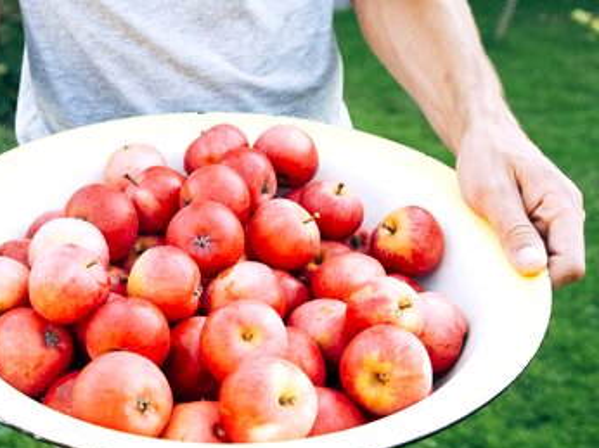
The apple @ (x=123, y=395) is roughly 66 millimetres across.
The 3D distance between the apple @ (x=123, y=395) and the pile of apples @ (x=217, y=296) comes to 147 millimetres.
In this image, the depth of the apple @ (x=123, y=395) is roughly 902 millimetres.
